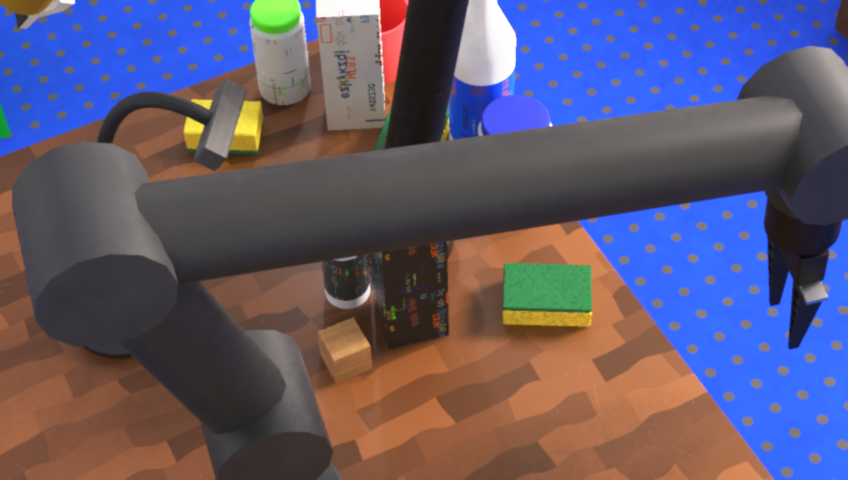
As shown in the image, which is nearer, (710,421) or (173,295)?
(173,295)

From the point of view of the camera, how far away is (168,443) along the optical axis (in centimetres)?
169.7

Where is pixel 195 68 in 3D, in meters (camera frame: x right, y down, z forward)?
(-0.463, -0.348, 3.254)

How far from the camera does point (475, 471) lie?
1667 millimetres

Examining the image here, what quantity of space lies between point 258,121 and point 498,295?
1.236ft

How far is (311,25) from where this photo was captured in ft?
10.91

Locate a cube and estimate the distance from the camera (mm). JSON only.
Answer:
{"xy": [345, 350], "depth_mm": 1715}

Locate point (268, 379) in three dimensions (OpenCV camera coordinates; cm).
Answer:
(-13.7, 12.3, 141.7)

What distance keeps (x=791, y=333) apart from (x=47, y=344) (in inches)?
31.72

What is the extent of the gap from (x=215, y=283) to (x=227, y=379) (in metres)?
0.48

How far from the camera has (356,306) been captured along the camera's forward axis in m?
1.80

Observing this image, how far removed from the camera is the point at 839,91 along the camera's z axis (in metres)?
1.39

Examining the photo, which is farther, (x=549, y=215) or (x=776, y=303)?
(x=776, y=303)

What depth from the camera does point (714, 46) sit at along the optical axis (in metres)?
3.26

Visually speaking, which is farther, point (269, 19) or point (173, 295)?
point (269, 19)

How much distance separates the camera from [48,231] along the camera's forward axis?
119.2 centimetres

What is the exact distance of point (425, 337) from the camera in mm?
1767

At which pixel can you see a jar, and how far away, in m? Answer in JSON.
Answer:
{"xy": [280, 50], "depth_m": 1.924}

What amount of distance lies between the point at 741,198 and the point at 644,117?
5.563 feet
